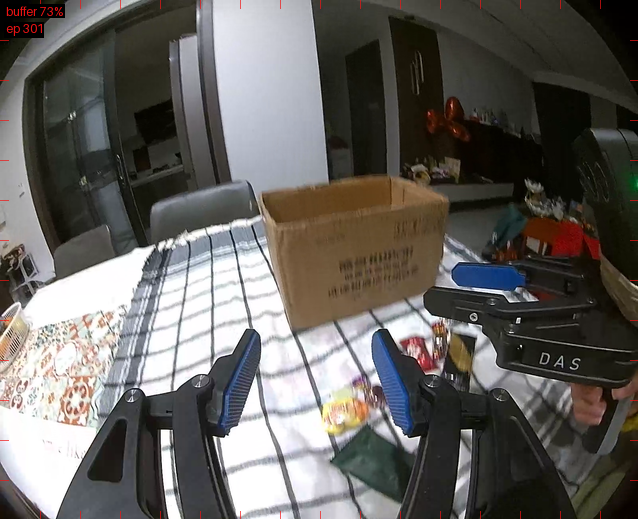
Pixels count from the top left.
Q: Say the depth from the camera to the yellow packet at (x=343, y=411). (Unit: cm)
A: 20.4
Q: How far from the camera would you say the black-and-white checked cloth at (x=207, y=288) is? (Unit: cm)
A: 42.2
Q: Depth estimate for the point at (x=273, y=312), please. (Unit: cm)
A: 35.5
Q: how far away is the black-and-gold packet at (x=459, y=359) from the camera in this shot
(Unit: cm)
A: 23.7
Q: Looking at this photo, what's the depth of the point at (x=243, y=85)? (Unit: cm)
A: 101.7
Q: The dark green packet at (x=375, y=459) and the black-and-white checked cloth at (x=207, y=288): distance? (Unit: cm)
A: 38.5
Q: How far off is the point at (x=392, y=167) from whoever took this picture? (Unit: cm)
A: 249.9
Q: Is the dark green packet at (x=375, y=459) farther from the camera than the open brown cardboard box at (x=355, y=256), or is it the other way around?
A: open brown cardboard box
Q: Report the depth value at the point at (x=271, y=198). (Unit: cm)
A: 35.1
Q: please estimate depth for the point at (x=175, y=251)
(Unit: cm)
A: 57.7
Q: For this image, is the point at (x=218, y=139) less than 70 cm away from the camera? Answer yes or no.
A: No
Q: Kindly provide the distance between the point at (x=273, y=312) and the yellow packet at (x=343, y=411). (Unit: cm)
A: 18.9
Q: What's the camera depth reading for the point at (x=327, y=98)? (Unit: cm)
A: 302.9
